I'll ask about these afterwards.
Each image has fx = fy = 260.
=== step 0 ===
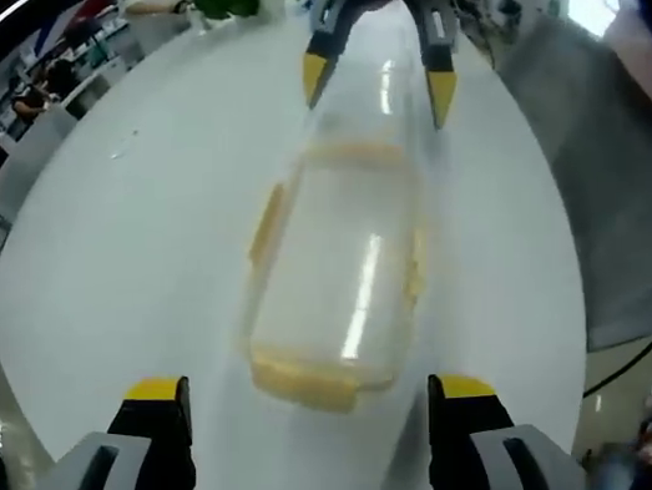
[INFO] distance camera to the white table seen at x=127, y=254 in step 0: 21.5 cm.
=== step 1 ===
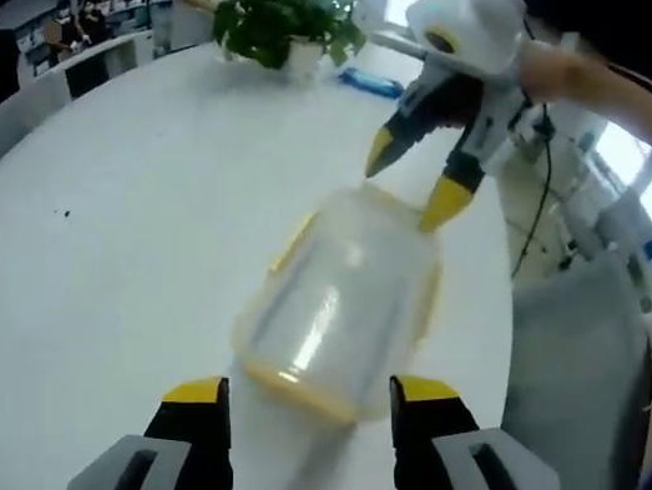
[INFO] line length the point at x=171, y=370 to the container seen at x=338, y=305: 16.2 cm.
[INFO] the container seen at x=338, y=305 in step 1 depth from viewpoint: 24.2 cm.
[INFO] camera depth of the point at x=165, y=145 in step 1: 34.4 cm.
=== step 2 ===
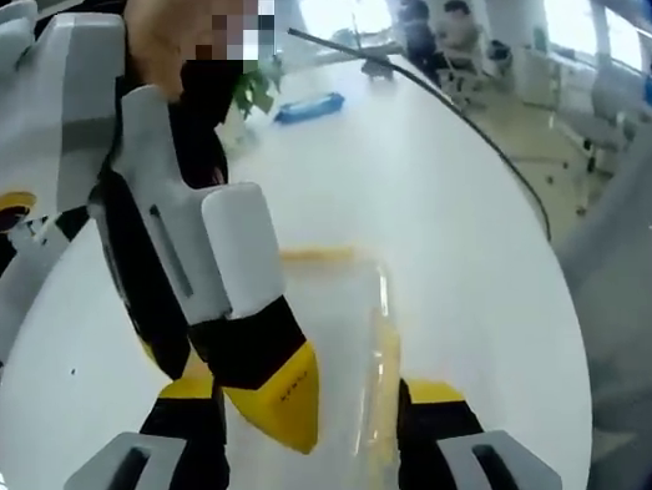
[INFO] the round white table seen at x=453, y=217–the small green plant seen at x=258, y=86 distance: 57.3 cm.
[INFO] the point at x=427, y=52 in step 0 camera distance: 15.1 cm.
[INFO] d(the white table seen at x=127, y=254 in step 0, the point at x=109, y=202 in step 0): 11.7 cm.
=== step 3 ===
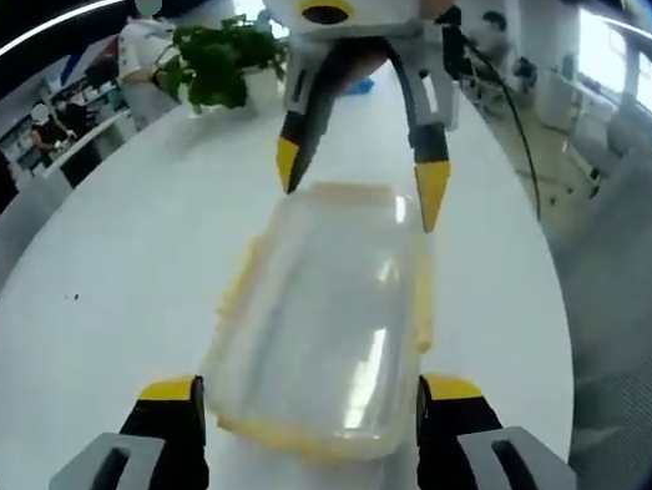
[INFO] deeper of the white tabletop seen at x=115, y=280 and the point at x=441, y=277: The white tabletop seen at x=115, y=280.
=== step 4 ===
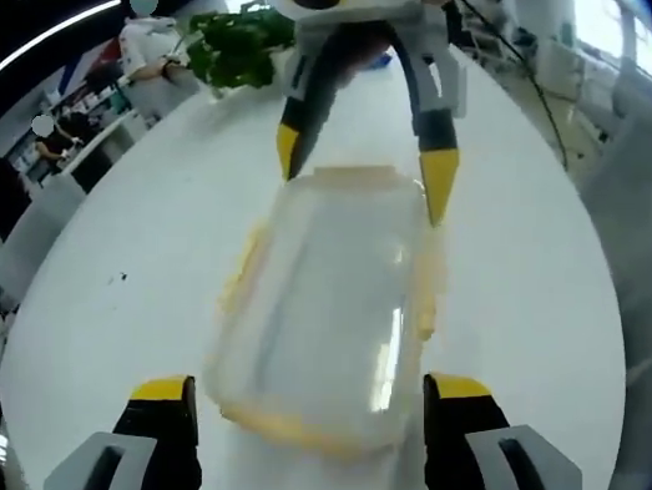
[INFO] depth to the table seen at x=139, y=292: 26.9 cm.
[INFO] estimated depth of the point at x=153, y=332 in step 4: 22.7 cm.
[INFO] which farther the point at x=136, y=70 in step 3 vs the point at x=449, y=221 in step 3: The point at x=136, y=70 in step 3.
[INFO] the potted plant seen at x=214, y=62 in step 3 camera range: 42.6 cm.
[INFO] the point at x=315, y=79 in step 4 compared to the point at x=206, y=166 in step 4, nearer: The point at x=315, y=79 in step 4.
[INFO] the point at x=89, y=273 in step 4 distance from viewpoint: 33.1 cm.
